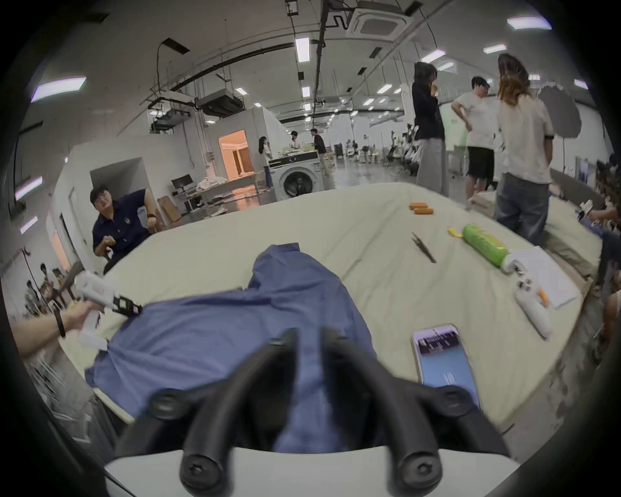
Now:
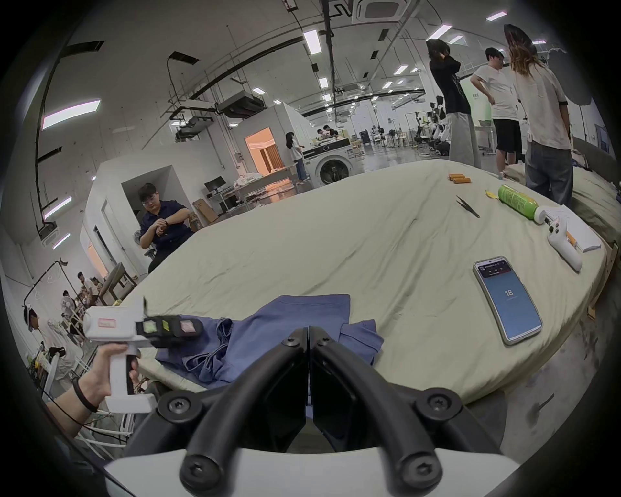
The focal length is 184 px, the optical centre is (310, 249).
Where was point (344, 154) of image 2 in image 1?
[310, 167]
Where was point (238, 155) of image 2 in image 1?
[209, 154]
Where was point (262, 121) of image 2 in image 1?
[238, 122]
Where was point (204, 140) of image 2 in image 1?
[178, 135]
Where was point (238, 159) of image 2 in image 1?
[209, 158]
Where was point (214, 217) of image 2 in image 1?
[177, 217]
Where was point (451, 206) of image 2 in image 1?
[404, 245]
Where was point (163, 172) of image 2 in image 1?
[132, 164]
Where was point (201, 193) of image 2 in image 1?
[167, 189]
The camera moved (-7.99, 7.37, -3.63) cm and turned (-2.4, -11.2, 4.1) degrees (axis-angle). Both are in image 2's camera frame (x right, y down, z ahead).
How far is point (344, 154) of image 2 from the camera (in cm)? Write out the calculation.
Same point in image 1: (310, 167)
Lens distortion: too large to triangulate
Depth by eye ≈ 194.9 cm
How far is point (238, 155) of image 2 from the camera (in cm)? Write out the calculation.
Same point in image 1: (209, 154)
Lens distortion: too large to triangulate
Depth by eye ≈ 627.6 cm
